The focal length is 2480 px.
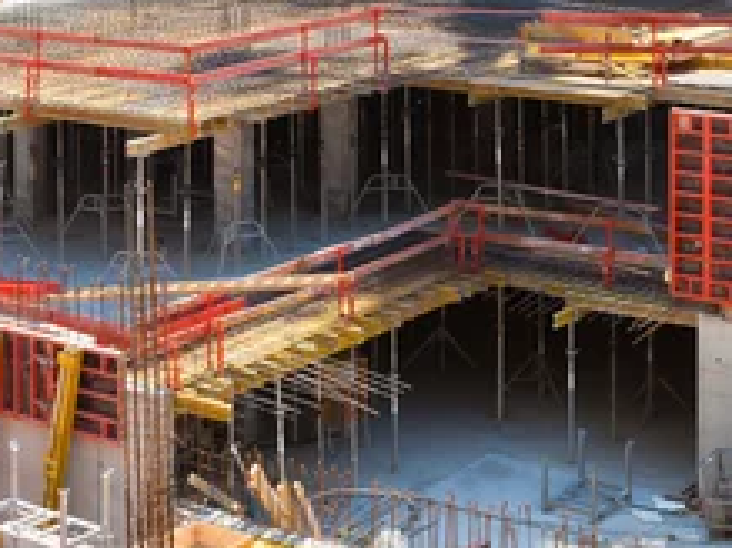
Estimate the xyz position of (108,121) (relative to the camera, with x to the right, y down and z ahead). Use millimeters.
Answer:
(-2757, -1632, 26447)

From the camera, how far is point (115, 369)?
76.5 feet

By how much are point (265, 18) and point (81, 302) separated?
340 inches

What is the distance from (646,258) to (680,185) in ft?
5.26

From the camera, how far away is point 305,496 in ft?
78.0

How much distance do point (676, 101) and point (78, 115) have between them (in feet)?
21.7

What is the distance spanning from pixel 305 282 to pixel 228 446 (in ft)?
6.35

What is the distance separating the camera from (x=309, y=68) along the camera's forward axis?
28.3 metres

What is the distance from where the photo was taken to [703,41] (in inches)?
1160

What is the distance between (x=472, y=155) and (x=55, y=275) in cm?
797

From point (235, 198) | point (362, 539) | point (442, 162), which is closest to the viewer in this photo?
point (362, 539)

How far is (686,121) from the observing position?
24.4 metres

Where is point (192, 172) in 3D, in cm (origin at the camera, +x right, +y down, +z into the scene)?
(-234, -137, 3328)

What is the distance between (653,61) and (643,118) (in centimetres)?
649

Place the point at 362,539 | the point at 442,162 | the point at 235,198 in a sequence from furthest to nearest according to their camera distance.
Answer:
the point at 442,162
the point at 235,198
the point at 362,539

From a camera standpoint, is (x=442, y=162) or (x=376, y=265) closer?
(x=376, y=265)

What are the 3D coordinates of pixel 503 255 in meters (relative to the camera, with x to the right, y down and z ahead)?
(1.47, -0.20, 27.01)

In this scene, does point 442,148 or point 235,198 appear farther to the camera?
point 442,148

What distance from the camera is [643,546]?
903 inches

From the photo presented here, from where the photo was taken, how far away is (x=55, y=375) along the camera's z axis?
23.8 m

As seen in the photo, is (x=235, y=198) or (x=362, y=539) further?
(x=235, y=198)

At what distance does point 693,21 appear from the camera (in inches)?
1095

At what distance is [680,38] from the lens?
2963 centimetres
